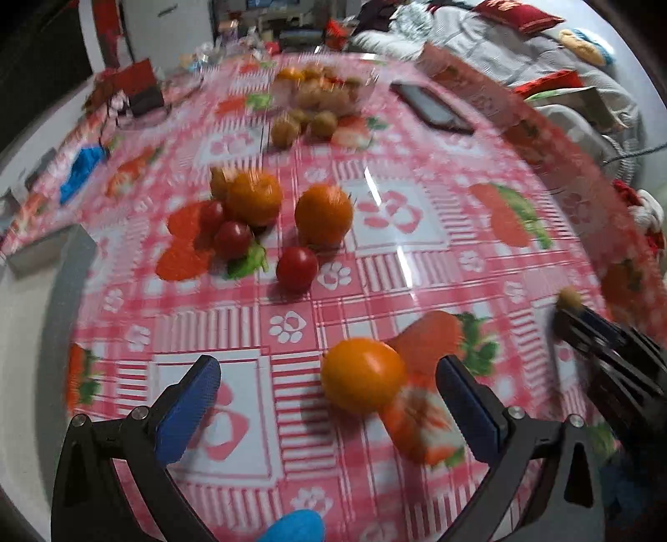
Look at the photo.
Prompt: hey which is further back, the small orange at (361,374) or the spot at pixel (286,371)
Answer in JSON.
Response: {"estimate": "spot at pixel (286,371)"}

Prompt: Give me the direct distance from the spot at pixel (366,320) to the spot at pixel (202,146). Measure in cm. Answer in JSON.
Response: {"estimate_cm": 23.8}

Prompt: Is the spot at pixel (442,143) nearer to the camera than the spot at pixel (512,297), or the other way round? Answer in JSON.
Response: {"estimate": "spot at pixel (512,297)"}

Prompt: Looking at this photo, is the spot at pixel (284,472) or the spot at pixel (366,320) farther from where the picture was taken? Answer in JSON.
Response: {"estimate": "spot at pixel (366,320)"}

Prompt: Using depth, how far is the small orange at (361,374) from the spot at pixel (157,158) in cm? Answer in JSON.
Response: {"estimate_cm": 29.3}

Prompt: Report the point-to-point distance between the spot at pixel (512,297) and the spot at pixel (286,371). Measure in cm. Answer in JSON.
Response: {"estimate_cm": 15.4}

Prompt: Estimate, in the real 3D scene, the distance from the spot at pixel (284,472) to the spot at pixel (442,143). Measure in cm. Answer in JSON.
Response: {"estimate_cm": 31.6}

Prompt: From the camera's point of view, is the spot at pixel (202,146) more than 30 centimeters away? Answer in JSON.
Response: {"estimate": false}

